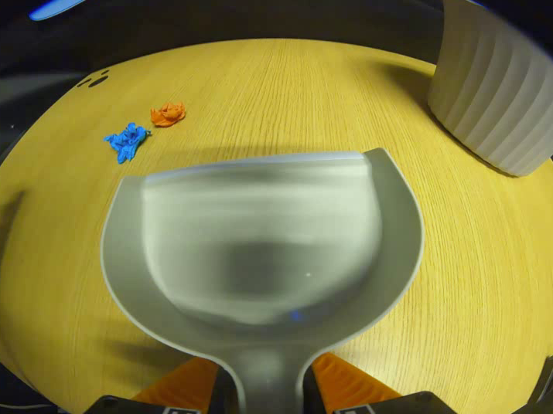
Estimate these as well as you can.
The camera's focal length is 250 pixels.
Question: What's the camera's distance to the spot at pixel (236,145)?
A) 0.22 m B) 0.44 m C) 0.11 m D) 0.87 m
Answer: A

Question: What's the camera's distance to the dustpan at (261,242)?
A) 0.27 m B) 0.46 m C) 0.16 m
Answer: C

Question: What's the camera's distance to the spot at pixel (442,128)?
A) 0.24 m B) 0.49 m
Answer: A

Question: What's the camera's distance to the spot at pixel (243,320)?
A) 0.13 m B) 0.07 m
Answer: A

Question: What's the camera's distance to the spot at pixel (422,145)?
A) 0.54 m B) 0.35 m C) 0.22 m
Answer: C

